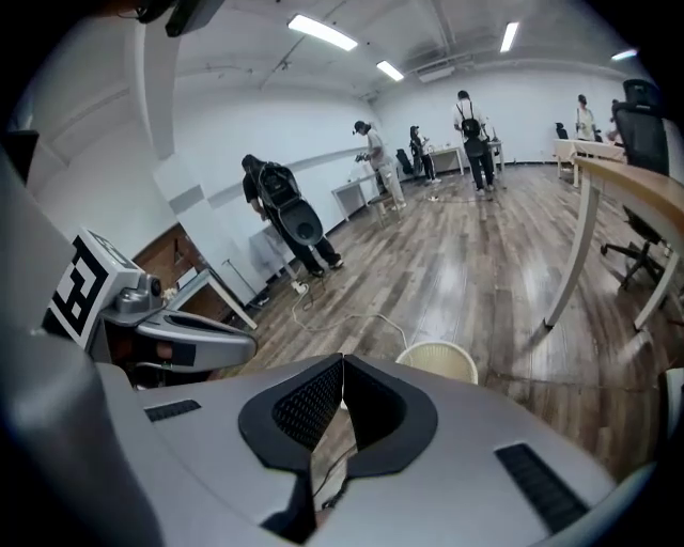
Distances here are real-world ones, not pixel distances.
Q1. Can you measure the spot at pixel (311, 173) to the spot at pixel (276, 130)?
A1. Just about 100 centimeters.

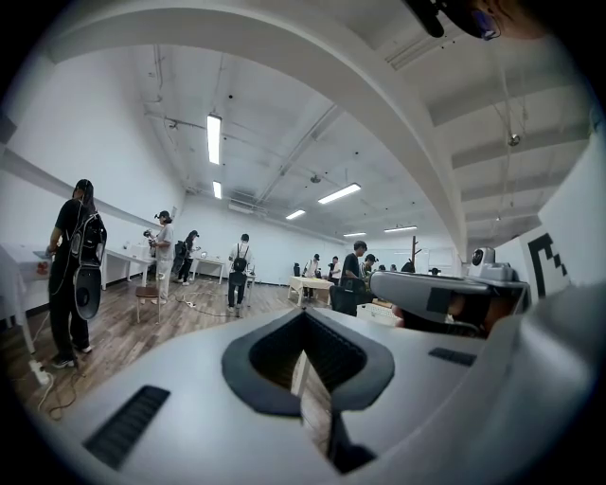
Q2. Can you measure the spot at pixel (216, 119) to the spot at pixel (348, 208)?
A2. Just about 481 centimeters.

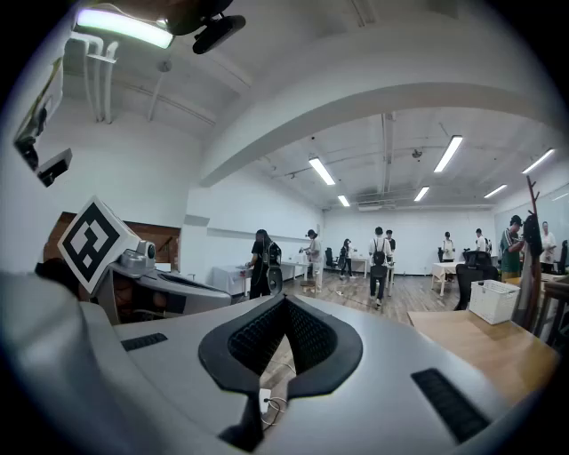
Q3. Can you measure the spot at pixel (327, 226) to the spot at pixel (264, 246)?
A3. Just about 528 centimeters.

